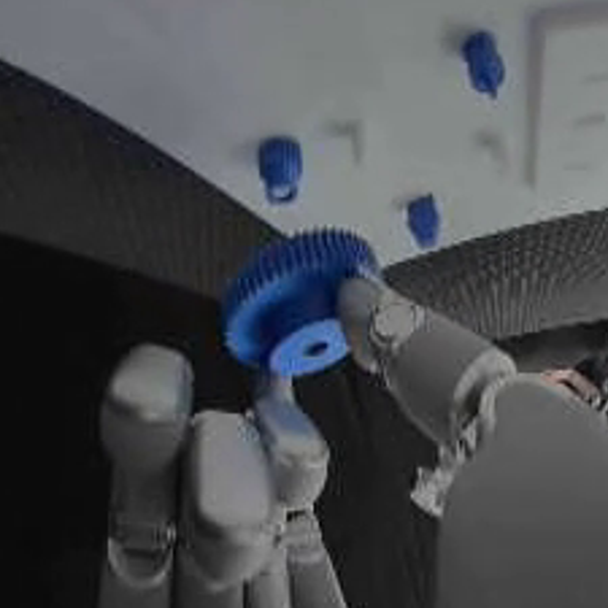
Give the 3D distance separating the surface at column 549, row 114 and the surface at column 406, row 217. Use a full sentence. The segment joining the surface at column 549, row 114 and the surface at column 406, row 217 has a length of 11cm.
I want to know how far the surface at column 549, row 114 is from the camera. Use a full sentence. The picture puts the surface at column 549, row 114 at a depth of 15cm.
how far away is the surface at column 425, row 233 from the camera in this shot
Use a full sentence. The camera depth at the surface at column 425, row 233 is 22cm.
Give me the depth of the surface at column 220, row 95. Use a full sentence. Relative to the camera, the surface at column 220, row 95 sits at a depth of 15cm.
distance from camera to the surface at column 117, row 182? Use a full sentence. Judging by eye, the surface at column 117, row 182 is 18cm from the camera.
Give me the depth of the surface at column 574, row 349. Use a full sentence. Looking through the camera, the surface at column 574, row 349 is about 112cm away.
